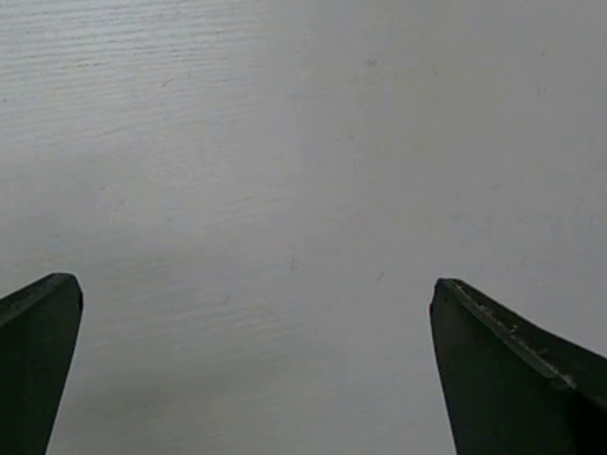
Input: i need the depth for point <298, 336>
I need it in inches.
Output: around 13.9in
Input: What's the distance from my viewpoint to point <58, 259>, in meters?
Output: around 0.308m
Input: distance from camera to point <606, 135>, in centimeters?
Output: around 42.0cm
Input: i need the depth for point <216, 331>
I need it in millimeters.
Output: around 336mm
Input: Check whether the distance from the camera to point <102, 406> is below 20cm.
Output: no
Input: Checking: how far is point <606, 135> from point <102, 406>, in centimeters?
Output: around 34.7cm
